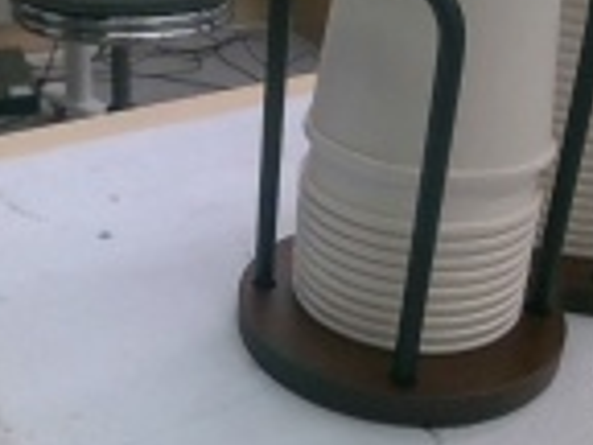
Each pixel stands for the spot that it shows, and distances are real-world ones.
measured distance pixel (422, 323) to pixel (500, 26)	8.3 centimeters
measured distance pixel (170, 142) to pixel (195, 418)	21.1 centimeters
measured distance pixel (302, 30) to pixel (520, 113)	271.5 centimeters
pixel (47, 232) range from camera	35.5 centimeters
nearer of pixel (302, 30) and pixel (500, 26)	Pixel (500, 26)
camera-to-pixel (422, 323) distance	25.6 centimeters
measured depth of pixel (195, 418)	26.2 centimeters
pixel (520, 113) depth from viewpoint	25.4 centimeters
